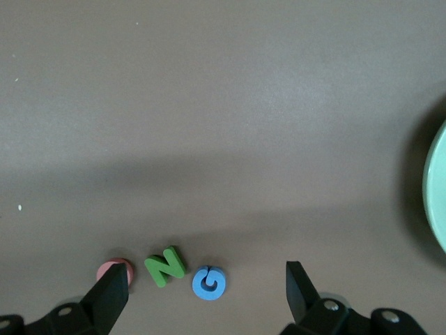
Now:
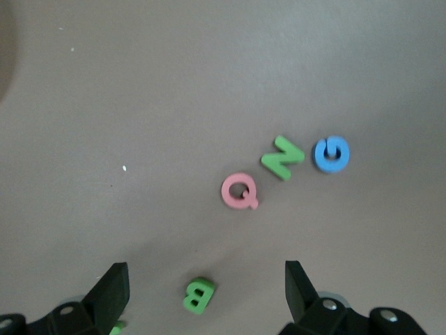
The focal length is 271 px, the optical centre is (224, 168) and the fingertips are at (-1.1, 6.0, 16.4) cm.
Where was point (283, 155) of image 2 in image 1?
[164, 266]
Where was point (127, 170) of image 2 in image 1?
[22, 211]
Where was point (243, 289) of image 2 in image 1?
out of view
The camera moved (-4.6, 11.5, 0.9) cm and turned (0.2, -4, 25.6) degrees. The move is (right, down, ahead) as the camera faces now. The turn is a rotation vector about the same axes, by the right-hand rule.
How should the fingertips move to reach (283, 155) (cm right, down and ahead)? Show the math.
Match in image 1: (164, 266)
Lens distortion: small
Without the rotation = (164, 266) rotated by (-0.2, 4, -25.6) degrees = (231, 278)
Parallax in y = 278 − 155 = 123 px
Pixels from centre = 278 − 168 = 110 px
Depth = (focal length × move down − pixels from centre × move ahead) / parallax = (271 × 11.5 − 110 × 0.9) / 123 = (3116.5 − 99) / 123 = 3017.5 / 123 = 24.5 cm
Right of the camera = (x − centre x) × depth / focal length = (283 − 224) × 24.5 / 271 = 5.3 cm
Down from the camera = (y − centre y) × depth / focal length = (155 − 168) × 24.5 / 271 = -1.2 cm
From the fingertips = (right, down, depth) − fingertips = (5.3, -1.2, 24.5) − (-1.1, 6.0, 16.4) = (6.4, -7.2, 8.1) cm
Between the fingers? no
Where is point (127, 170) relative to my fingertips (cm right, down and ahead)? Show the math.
Match in image 1: (22, 211)
Lens distortion: small
Without the rotation = (22, 211) rotated by (-0.2, 4, -25.6) degrees = (85, 286)
Parallax in y = 286 − 170 = 116 px
Pixels from centre = 286 − 168 = 118 px
Depth = (focal length × move down − pixels from centre × move ahead) / parallax = (271 × 11.5 − 118 × 0.9) / 116 = (3116.5 − 106.2) / 116 = 3010.3 / 116 = 26.0 cm
Right of the camera = (x − centre x) × depth / focal length = (127 − 224) × 26.0 / 271 = -9.3 cm
Down from the camera = (y − centre y) × depth / focal length = (170 − 168) × 26.0 / 271 = 0.2 cm
From the fingertips = (right, down, depth) − fingertips = (-9.3, 0.2, 26.0) − (-1.1, 6.0, 16.4) = (-8.2, -5.8, 9.6) cm
Between the fingers? no
